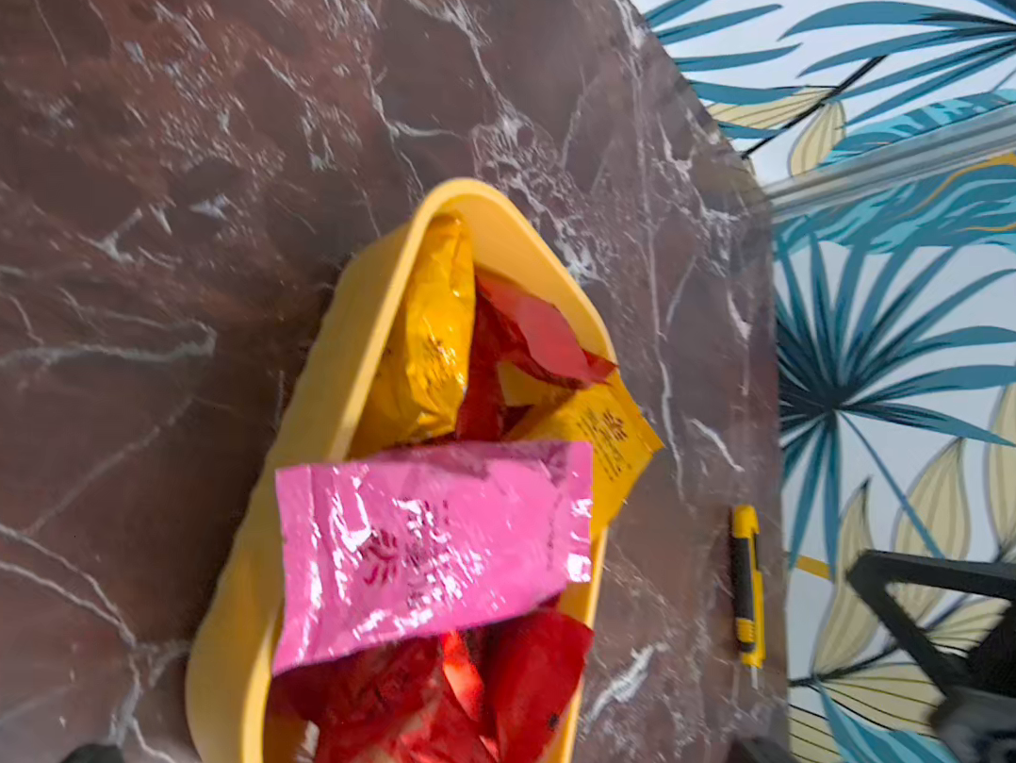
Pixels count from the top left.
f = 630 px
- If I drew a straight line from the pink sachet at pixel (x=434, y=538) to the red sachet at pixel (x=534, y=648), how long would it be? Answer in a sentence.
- The Euclidean distance from the pink sachet at pixel (x=434, y=538) to the red sachet at pixel (x=534, y=648) measures 6.2 centimeters.
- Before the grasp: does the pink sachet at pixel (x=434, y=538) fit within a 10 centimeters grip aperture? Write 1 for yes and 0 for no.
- 1
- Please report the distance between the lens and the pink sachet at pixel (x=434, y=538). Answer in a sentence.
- Looking through the camera, the pink sachet at pixel (x=434, y=538) is about 18.7 centimeters away.
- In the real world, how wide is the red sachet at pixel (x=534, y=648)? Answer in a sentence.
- The red sachet at pixel (x=534, y=648) measures 2.7 centimeters across.
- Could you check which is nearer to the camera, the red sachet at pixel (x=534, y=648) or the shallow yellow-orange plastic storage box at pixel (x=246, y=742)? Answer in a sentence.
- Checking the red sachet at pixel (x=534, y=648) against the shallow yellow-orange plastic storage box at pixel (x=246, y=742), the one with less depth is the shallow yellow-orange plastic storage box.
